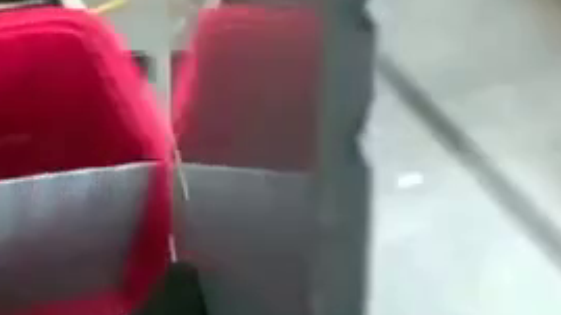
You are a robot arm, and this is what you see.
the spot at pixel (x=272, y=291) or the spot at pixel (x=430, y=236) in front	the spot at pixel (x=272, y=291)
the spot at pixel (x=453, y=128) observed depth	2.41 m
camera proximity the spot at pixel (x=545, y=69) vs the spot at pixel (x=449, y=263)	the spot at pixel (x=449, y=263)
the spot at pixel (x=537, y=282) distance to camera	2.03 m
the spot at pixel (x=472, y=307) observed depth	1.89 m
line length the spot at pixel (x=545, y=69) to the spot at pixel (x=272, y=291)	2.95 m
